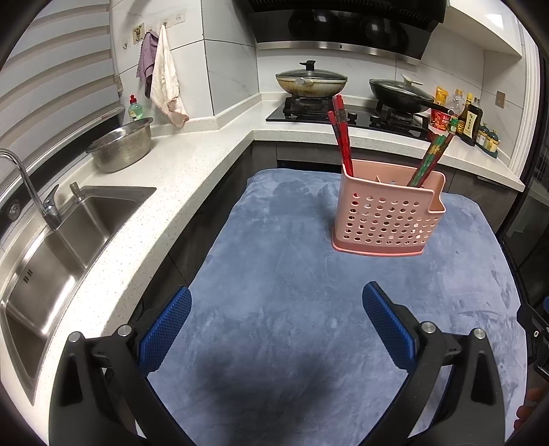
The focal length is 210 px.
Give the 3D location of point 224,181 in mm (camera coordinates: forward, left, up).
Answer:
(538, 131, 109)

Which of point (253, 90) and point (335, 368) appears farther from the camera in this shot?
point (253, 90)

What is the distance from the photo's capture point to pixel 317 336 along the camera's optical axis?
25.0 centimetres

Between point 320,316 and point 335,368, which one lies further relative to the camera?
point 320,316

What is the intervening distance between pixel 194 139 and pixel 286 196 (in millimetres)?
424

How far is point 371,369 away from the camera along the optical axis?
205 mm

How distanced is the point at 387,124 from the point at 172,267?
2.985ft

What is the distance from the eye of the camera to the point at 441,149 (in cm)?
23.1

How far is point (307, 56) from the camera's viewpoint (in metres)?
0.88

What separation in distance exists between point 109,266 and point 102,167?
47.6 centimetres

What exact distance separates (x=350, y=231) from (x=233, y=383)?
28.0 centimetres

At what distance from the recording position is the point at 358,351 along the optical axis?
0.23 metres

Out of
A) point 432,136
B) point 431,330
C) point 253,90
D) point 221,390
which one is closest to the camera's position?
point 431,330

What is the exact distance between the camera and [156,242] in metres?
0.30

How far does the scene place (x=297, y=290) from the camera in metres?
0.30

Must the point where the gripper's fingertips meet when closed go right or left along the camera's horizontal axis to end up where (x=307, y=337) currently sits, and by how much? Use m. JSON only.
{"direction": "right", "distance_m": 0.044}

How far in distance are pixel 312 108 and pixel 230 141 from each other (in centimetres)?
45.5

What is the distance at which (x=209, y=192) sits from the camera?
465 millimetres

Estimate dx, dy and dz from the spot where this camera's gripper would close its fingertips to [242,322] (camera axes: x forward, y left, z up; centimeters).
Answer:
(14.1, 4.6, -10.5)

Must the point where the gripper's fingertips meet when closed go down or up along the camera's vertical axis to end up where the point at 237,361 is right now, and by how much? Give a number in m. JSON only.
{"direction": "down", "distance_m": 0.146}

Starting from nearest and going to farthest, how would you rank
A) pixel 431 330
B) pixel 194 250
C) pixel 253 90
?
pixel 431 330, pixel 194 250, pixel 253 90

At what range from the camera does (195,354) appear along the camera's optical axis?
23.4cm

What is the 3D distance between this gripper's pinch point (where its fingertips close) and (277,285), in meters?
0.19

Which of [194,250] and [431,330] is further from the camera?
[194,250]

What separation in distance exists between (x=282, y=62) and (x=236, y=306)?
1.21 metres

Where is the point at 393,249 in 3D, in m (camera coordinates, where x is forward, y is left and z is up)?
(0.326, -0.206, -0.047)

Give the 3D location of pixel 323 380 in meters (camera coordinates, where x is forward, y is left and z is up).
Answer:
(0.204, -0.060, -0.196)
